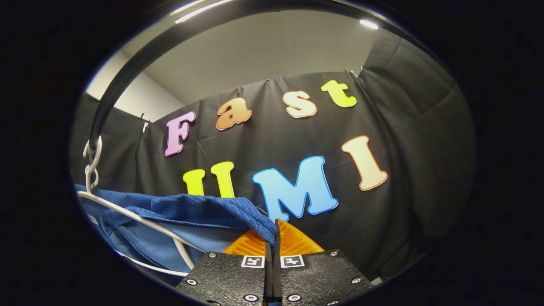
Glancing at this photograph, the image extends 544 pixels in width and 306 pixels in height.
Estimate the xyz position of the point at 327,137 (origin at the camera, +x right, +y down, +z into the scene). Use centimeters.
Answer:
(28.7, -11.5, 66.5)

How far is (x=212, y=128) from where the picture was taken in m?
0.749

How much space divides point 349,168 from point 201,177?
30.17 inches

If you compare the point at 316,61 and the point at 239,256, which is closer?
the point at 239,256

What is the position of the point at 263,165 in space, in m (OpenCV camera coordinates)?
(-0.047, 0.053, 0.655)

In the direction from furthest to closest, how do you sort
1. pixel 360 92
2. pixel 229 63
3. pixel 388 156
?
pixel 229 63 → pixel 360 92 → pixel 388 156

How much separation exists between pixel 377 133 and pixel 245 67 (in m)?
2.194

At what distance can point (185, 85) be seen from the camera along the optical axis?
1.834 metres

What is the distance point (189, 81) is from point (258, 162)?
244.4 centimetres

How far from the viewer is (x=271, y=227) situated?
11.7 cm

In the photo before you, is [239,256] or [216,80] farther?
[216,80]

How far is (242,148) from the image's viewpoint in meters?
0.693

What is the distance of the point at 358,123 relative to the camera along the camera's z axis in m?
0.651

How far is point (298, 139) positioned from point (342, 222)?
525mm

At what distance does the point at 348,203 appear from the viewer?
1.786 feet

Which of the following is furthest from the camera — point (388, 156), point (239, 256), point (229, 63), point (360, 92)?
point (229, 63)

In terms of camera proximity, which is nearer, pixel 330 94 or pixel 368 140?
pixel 368 140

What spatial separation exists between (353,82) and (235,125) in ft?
3.054

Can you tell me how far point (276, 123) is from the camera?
71.8cm

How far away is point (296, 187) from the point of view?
609 mm

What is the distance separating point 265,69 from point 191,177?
2197 mm

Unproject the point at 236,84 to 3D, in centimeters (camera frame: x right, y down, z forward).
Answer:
(-66.8, -149.2, 209.8)

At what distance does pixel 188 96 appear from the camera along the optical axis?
7.015 ft
